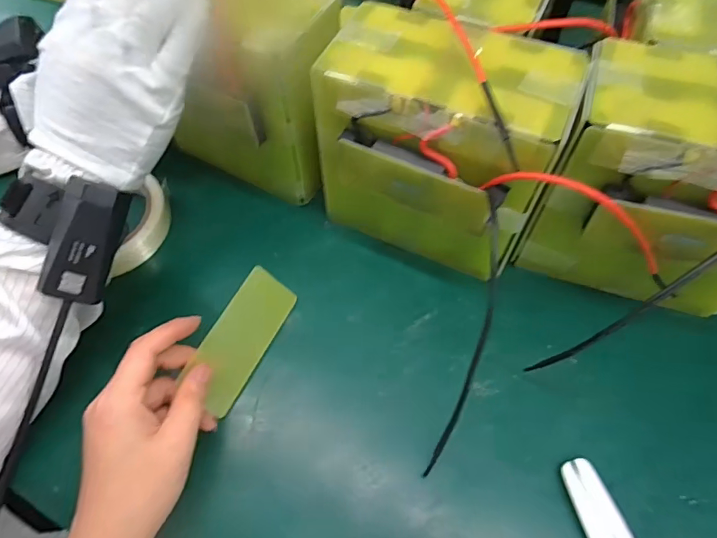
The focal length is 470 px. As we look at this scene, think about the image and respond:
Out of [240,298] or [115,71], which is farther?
[240,298]

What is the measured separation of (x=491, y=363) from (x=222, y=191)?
262 mm

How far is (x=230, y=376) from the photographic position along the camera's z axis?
31.2 centimetres

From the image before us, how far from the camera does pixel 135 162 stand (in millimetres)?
299

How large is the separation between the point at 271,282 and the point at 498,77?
19.3 centimetres

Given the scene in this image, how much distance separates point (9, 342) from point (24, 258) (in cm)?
4.9

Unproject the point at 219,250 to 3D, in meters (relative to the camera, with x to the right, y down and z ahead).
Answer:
(-0.112, -0.015, 0.375)

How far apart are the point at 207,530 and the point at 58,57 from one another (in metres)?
0.28

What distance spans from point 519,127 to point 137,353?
0.24m

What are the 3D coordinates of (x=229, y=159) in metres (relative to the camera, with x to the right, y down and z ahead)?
(-0.109, -0.092, 0.395)

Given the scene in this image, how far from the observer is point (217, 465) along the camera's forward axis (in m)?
0.28

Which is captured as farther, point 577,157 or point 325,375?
point 325,375

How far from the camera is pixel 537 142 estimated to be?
9.23 inches

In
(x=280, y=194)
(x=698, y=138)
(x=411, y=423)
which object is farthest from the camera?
(x=280, y=194)

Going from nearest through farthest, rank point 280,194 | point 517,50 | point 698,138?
point 698,138
point 517,50
point 280,194

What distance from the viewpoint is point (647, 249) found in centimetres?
26.5

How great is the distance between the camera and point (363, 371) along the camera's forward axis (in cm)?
32.8

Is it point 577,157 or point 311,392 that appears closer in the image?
point 577,157

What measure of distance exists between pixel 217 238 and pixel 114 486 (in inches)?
7.80

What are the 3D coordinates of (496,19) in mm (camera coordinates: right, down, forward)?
(82, -148, 281)

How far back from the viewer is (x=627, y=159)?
24.3cm

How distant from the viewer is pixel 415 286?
0.35m

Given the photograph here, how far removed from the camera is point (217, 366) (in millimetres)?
308
